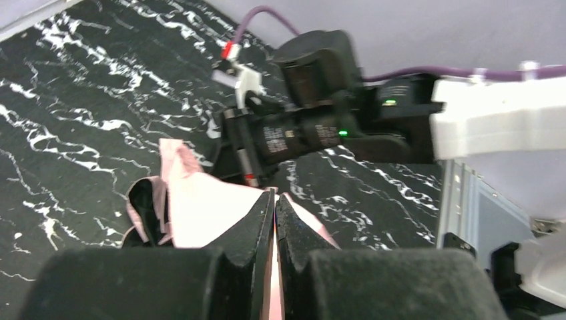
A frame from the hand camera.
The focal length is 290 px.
Which way must you shift to be aligned with the pink fabric near (211, 203): left or right? Answer in JSON.
=> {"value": "left"}
How much approach distance remains between the fingertips and the pink fabric near (211, 203) (millimetres)? Answer in JSON.
=> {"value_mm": 60}
